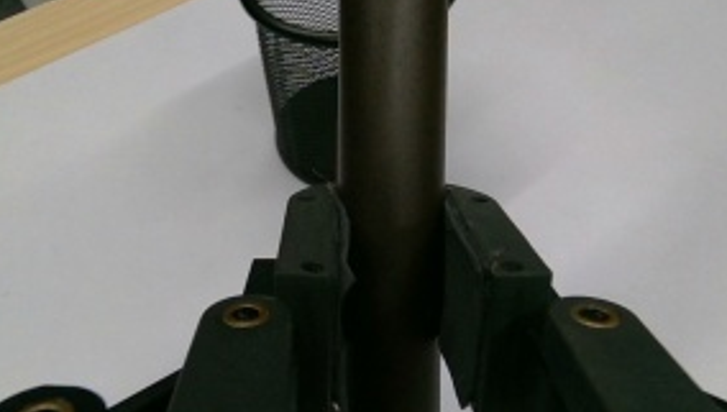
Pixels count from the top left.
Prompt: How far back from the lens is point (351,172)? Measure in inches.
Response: 3.7

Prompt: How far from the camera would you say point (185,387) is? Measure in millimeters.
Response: 59

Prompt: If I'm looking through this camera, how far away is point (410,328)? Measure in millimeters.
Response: 96

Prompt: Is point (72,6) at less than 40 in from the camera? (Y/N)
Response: Y

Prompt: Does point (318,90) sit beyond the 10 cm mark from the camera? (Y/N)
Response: Y

